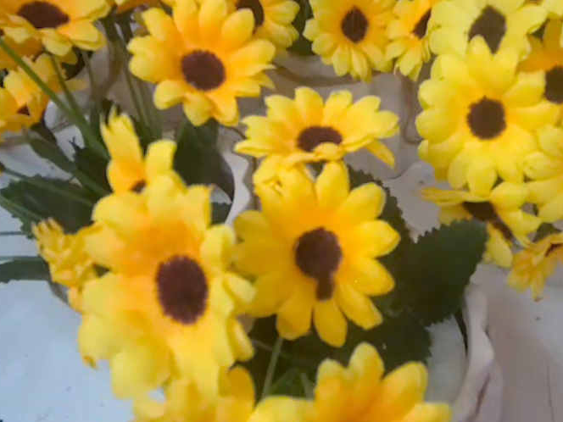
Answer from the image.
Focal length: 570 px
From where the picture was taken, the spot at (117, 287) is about 0.130 m away.
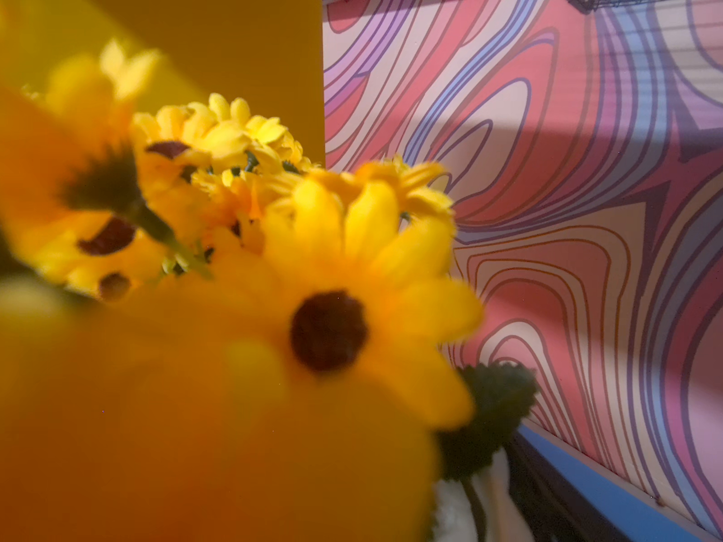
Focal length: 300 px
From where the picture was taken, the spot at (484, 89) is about 0.337 m away.
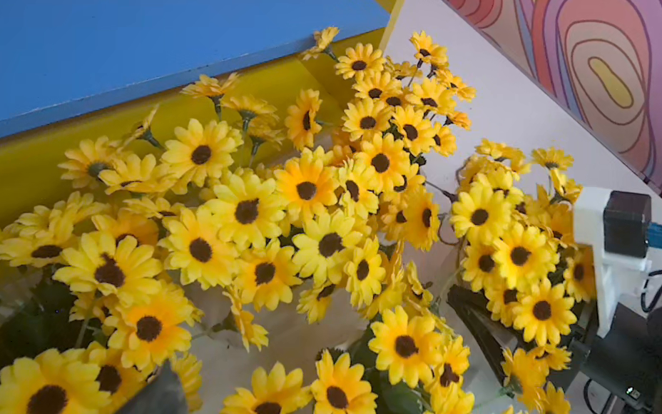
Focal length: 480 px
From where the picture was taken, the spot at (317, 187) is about 0.285 m away.
